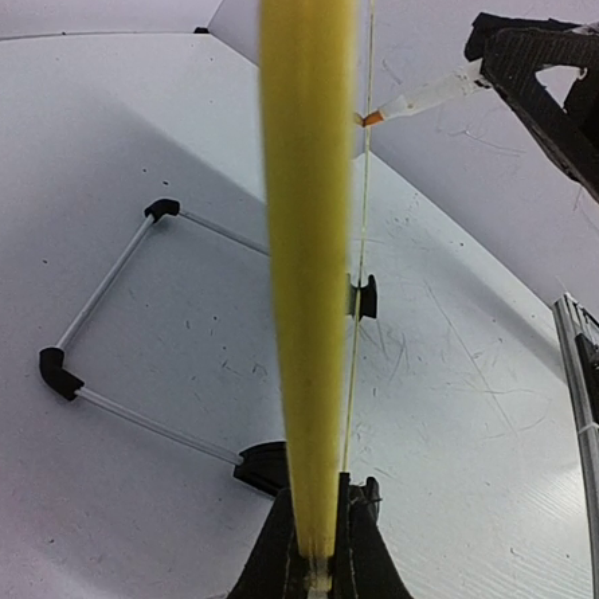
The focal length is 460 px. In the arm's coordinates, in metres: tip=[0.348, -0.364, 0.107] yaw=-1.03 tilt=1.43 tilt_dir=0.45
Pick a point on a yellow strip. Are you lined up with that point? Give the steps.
Yellow strip: pixel (300, 124)
Where the gripper would land, going straight down: (178, 586)
Gap right in the picture: about -0.048 m, after correcting for the viewing angle (in raw pixels, the point is right of the landing spot)
Gap up in the picture: about -0.011 m, after correcting for the viewing angle (in raw pixels, the point is above the landing spot)
Picture right, in the arm's axes = (cos(yaw), sin(yaw)) = (cos(-1.03), sin(-1.03)) = (0.515, -0.857)
Picture up, in the arm's axes = (-sin(yaw), cos(yaw)) = (0.857, 0.515)
Move = gap right * picture right + gap up * picture up = -0.048 * (0.515, -0.857) + (-0.011) * (0.857, 0.515) = (-0.034, 0.035) m
Goal = tip + move = (0.348, -0.364) + (-0.034, 0.035) = (0.314, -0.329) m
Length of the move = sqrt((-0.034)^2 + 0.035^2) = 0.049 m
Lined up (within 0.02 m)? 0.049 >= 0.02, so no
